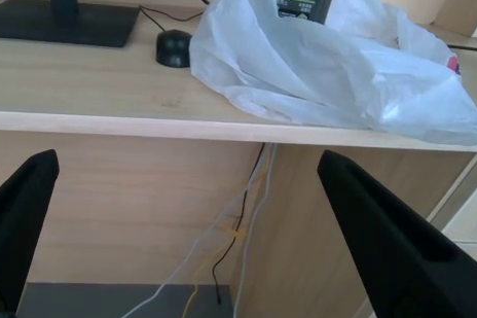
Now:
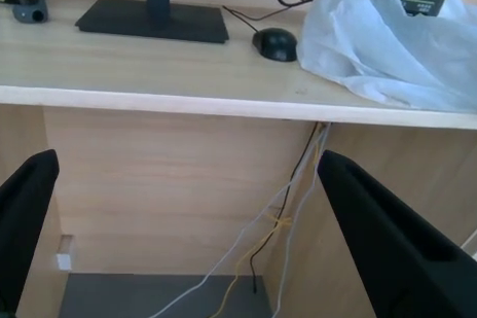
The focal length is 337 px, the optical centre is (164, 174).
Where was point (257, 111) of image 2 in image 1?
[106, 128]
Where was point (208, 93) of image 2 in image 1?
[52, 107]
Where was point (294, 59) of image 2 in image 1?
[188, 65]
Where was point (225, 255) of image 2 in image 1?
[186, 264]
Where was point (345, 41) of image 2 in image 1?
[225, 46]
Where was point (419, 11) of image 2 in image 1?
[301, 12]
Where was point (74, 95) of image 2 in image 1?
out of view
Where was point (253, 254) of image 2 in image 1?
[215, 263]
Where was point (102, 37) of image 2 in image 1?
out of view
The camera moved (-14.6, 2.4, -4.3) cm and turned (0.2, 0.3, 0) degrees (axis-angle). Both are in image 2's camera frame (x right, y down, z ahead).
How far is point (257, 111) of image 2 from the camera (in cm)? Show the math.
Match in image 1: (106, 128)
Lens distortion: small
With the camera's turn undone = (106, 128) rotated by (-0.2, -0.3, 0) degrees = (104, 129)
Shift in x = 104 - 257 = -153 px
Pixels from centre = 104 - 164 = -60 px
Depth = (focal length * move right - pixels from centre * move ahead) / shift = (337 * (-14.6) - (-60) * (-4.3)) / (-153) = (-4920.2 - 258) / (-153) = -5178.2 / (-153) = 33.8 cm
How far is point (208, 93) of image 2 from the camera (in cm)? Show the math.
Match in image 1: (52, 107)
Lens distortion: small
With the camera's turn undone = (52, 107) rotated by (-0.2, -0.3, 0) degrees = (50, 108)
Shift in x = 50 - 208 = -158 px
Pixels from centre = 50 - 164 = -114 px
Depth = (focal length * move right - pixels from centre * move ahead) / shift = (337 * (-14.6) - (-114) * (-4.3)) / (-158) = (-4920.2 - 490.2) / (-158) = -5410.4 / (-158) = 34.2 cm
